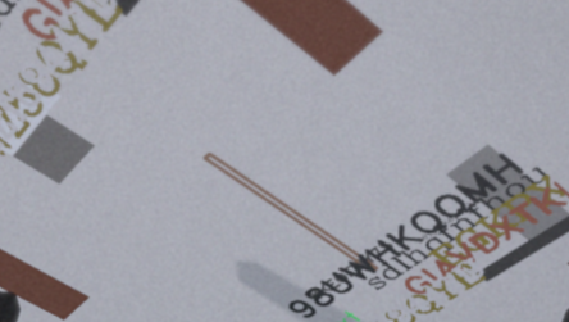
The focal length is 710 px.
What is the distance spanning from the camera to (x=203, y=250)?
0.177 meters

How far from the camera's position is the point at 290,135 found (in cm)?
15.3

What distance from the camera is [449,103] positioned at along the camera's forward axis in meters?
0.145

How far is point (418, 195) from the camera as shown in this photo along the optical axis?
161 millimetres

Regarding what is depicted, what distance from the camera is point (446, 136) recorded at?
150 mm

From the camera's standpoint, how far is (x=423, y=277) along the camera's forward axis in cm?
17.8
